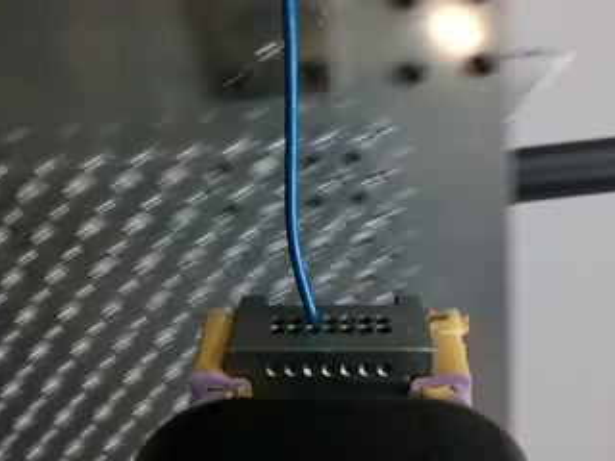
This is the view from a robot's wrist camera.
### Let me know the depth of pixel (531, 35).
roughly 270 mm

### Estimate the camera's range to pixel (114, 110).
roughly 245 mm

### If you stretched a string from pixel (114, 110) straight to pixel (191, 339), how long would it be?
roughly 112 mm

